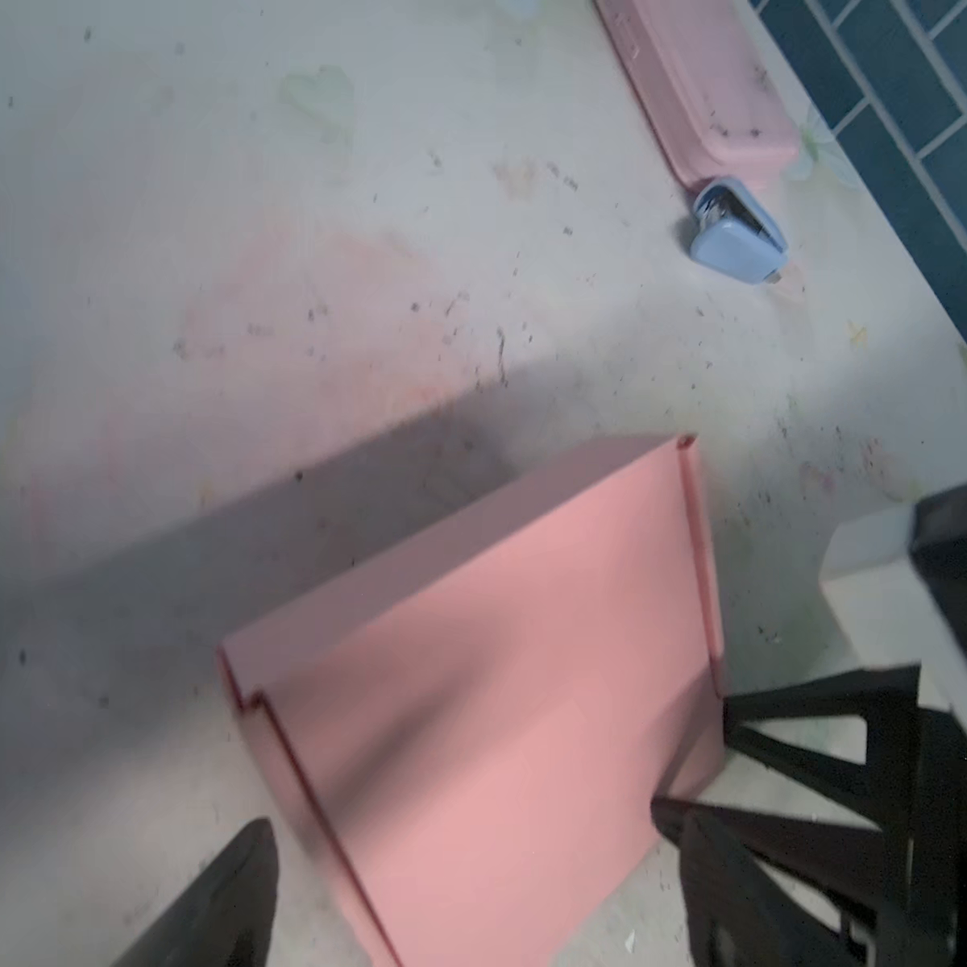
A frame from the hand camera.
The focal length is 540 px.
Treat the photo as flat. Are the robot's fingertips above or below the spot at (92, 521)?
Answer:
below
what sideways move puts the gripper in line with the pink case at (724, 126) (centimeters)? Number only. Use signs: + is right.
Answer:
15.4
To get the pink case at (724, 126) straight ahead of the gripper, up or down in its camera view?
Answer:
up
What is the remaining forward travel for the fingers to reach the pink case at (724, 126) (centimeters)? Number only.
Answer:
32.7
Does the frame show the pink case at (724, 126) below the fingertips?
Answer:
no
